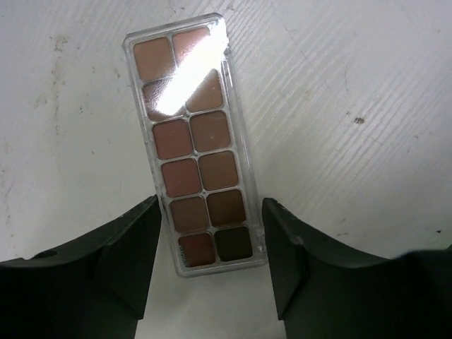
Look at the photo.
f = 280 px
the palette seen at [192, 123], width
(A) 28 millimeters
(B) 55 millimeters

B

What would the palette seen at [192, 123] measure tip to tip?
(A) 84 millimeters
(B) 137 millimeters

B

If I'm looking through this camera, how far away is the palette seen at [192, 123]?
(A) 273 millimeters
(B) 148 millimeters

B

